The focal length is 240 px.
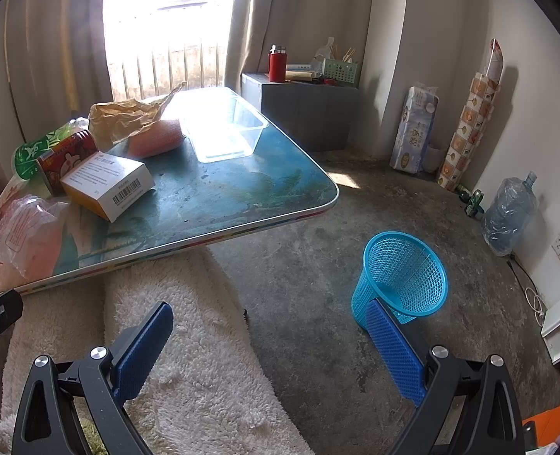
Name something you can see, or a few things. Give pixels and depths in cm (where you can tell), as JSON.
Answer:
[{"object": "water jug", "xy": [507, 213]}, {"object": "blue mesh basket", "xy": [402, 277]}, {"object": "white shaggy rug", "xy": [201, 368], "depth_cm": 14.2}]

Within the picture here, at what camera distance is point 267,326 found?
0.608m

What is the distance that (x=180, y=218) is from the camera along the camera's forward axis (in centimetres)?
21.0

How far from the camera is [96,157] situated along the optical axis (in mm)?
231

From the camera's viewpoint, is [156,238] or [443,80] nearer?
[156,238]

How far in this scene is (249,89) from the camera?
1.099 metres

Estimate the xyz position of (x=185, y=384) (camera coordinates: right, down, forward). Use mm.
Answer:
(-66, 111, 132)

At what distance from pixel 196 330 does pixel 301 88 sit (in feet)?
3.703

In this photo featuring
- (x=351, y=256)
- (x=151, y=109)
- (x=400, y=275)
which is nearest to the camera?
(x=151, y=109)

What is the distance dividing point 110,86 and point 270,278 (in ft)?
3.617

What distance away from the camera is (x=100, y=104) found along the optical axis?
261 millimetres

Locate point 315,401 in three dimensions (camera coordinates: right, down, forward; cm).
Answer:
(9.4, 42.9, 46.9)

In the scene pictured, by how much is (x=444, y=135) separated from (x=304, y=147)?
953mm

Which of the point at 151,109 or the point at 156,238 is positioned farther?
the point at 151,109

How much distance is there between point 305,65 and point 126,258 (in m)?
1.279

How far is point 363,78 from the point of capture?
118.6 cm

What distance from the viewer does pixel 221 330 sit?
0.175 m

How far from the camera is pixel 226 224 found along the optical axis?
0.690ft
